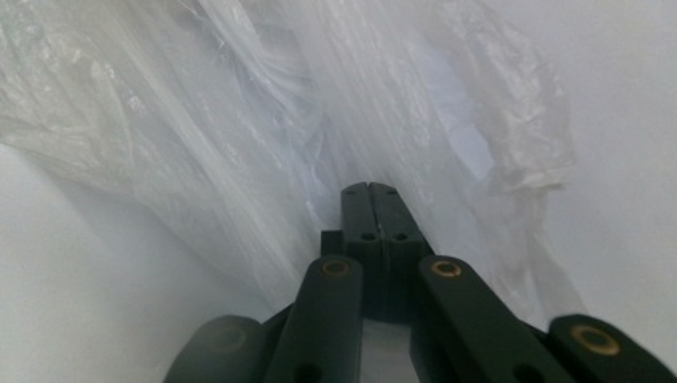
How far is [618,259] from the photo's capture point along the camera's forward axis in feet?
0.403

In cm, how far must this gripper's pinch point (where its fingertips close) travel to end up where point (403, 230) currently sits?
3.1

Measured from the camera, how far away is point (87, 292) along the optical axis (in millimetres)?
106

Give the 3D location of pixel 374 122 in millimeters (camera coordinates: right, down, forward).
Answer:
(12, -23, 116)

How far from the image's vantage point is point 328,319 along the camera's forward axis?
0.187ft

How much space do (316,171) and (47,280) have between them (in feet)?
0.291

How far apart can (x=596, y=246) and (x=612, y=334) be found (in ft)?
0.275

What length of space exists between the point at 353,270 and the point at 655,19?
16.2 centimetres

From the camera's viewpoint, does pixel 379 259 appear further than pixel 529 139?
No

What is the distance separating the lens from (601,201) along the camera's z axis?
0.125m

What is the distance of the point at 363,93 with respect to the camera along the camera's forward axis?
11.6 cm

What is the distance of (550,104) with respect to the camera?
0.365 ft

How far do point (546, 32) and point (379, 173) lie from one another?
0.086 metres

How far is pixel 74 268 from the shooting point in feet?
0.351

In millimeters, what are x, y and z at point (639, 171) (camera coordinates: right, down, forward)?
(112, -7, 128)

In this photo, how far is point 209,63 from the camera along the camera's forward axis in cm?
10.9

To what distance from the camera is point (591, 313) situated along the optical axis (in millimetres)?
117

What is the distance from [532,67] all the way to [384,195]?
6.8 cm

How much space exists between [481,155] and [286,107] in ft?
0.218

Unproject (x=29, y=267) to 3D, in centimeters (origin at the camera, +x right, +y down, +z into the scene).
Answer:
(-9.4, 2.3, 10.5)

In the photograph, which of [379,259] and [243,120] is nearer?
[379,259]

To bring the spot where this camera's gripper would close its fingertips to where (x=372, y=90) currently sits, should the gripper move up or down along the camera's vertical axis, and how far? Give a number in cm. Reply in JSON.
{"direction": "up", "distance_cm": 4.0}

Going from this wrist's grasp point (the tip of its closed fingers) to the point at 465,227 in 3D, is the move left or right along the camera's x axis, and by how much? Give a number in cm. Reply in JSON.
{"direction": "right", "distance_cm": 3.3}

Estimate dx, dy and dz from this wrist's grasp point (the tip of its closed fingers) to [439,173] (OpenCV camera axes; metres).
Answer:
(0.025, -0.013, 0.003)

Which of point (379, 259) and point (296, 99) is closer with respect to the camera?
point (379, 259)
